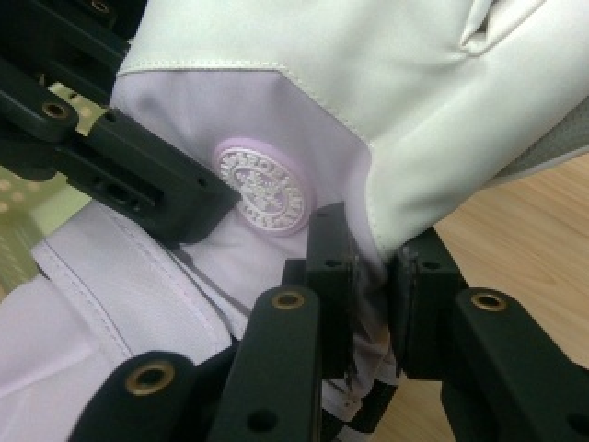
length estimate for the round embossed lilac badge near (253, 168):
0.025 m
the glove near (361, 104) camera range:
0.076 m
